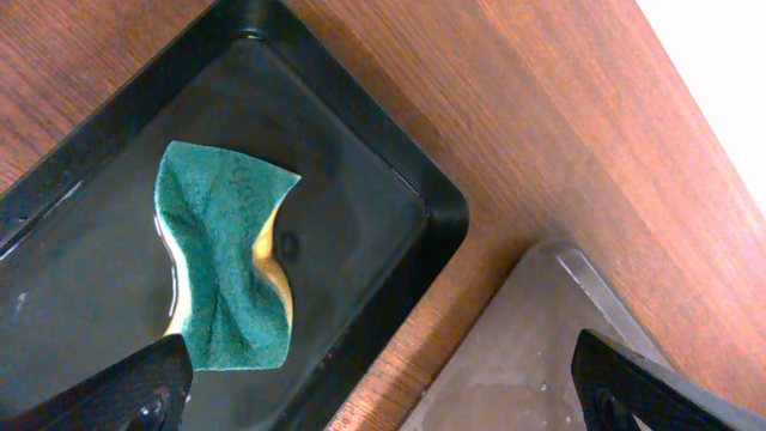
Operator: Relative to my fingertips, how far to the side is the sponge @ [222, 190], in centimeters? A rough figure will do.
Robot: 8 centimeters to the left
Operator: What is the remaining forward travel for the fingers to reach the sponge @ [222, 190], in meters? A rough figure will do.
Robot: 0.11 meters
